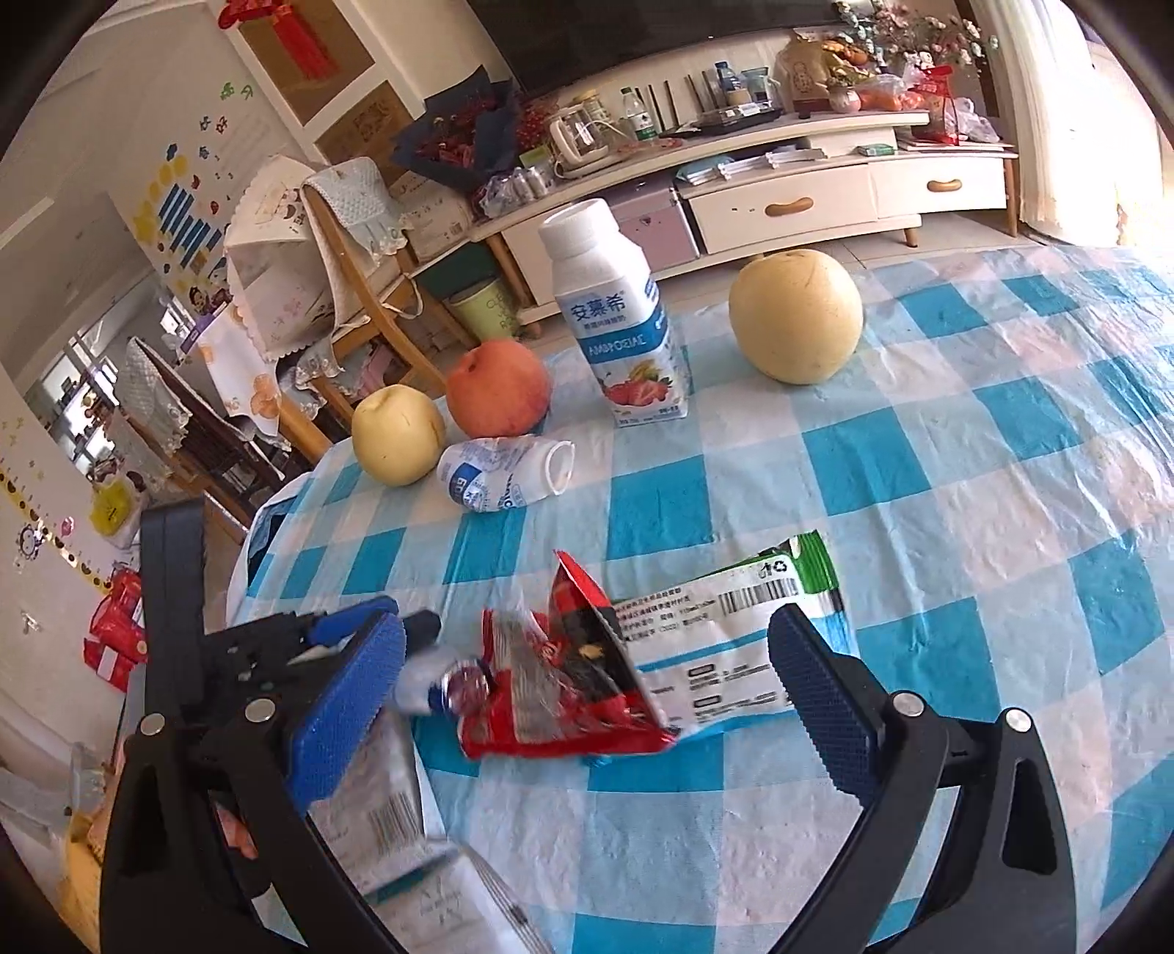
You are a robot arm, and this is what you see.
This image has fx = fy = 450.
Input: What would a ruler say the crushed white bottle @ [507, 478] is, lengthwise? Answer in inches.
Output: It comes to about 3.6 inches.
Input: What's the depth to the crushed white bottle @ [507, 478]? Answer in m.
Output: 0.279 metres or so.
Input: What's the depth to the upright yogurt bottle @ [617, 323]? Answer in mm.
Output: 231 millimetres, roughly.
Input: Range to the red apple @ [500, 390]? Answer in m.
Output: 0.300 metres from the camera.
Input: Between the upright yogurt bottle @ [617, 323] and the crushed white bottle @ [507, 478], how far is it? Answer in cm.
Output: It's about 11.5 centimetres.
